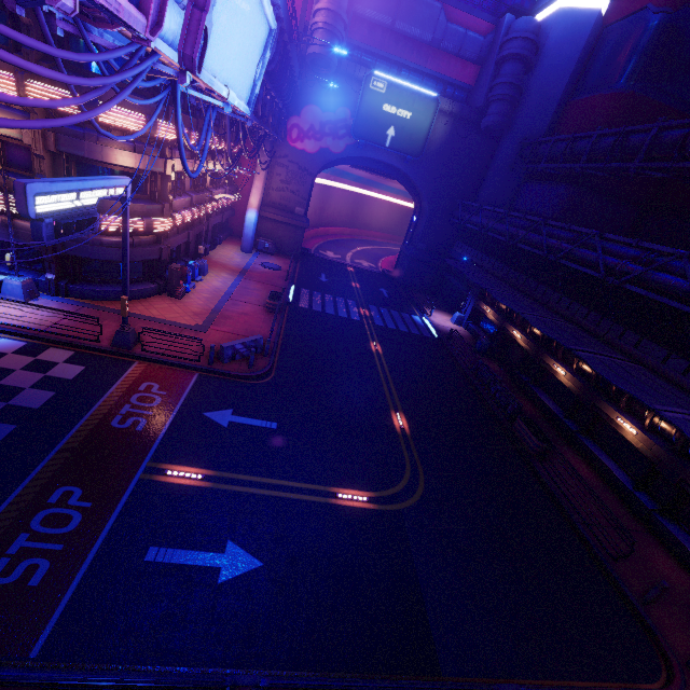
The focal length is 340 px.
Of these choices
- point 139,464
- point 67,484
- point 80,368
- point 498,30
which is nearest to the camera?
point 67,484

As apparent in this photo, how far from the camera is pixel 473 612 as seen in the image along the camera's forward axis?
9742 millimetres

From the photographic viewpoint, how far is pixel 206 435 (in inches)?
503

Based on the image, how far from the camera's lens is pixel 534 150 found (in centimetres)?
3166

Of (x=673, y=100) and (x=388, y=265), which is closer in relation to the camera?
(x=673, y=100)

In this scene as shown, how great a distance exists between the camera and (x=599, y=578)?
39.3 feet

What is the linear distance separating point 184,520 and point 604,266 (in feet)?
70.8

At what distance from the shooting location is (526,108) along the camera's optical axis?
33.2 meters

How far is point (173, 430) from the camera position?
41.1 feet

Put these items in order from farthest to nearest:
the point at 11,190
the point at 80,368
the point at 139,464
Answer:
1. the point at 11,190
2. the point at 80,368
3. the point at 139,464

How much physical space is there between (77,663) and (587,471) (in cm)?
2024

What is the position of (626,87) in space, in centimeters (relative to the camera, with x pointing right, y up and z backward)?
(2171, 1980, -2656)

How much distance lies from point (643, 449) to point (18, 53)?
3109 centimetres

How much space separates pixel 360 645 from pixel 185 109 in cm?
2721

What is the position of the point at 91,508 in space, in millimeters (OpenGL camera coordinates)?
(-6899, -4438, -9375)

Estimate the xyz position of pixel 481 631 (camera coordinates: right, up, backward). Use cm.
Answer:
(370, -777, -936)

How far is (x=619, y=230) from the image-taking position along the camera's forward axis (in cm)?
3034

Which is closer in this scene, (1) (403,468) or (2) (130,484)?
(2) (130,484)

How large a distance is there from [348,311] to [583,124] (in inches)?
996

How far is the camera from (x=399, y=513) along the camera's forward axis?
12047mm

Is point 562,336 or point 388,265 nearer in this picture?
point 562,336

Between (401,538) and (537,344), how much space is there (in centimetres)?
1792

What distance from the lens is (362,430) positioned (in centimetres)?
1552
